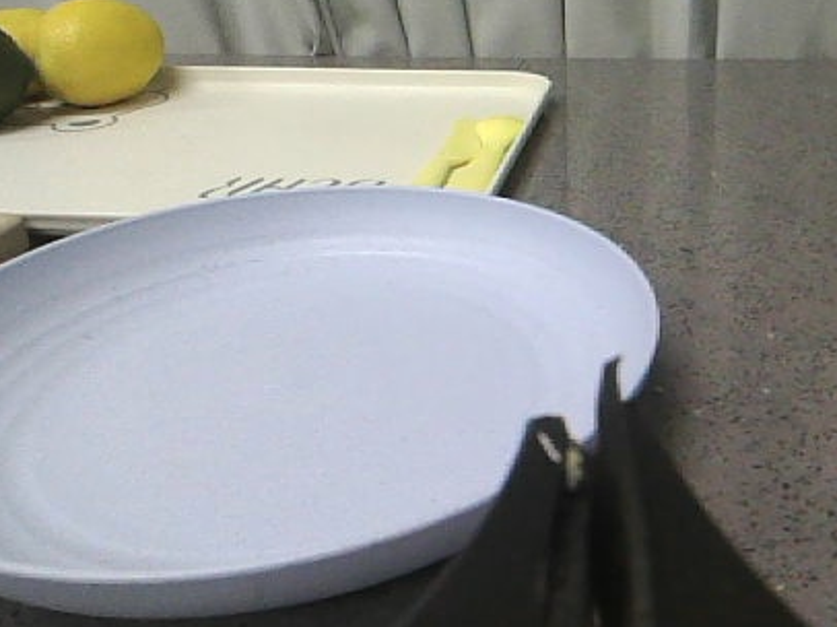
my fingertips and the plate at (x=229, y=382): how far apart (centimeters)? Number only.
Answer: 23.7
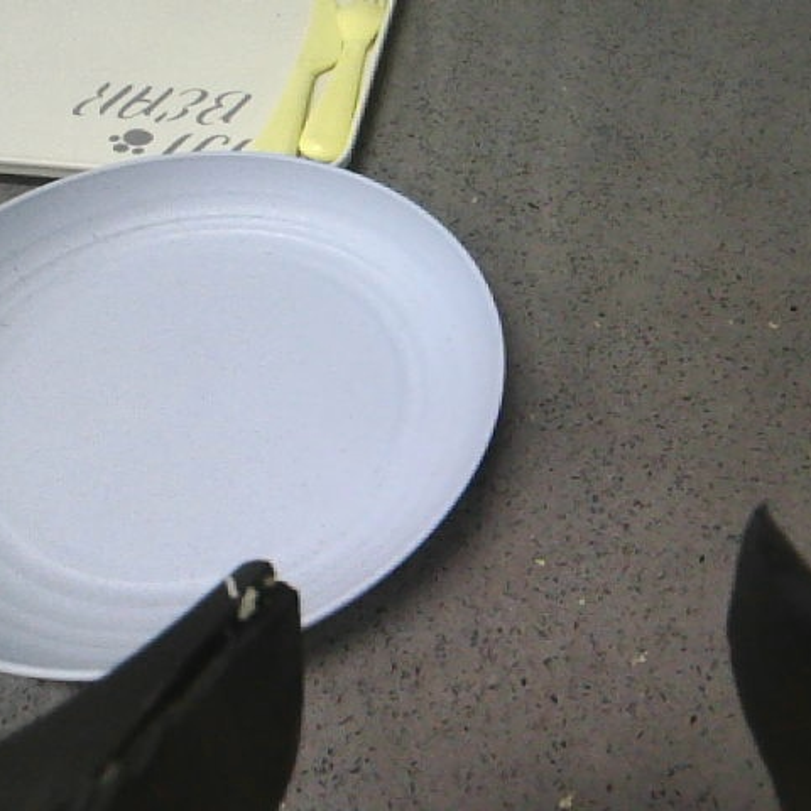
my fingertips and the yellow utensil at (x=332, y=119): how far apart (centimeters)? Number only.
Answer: 34.3
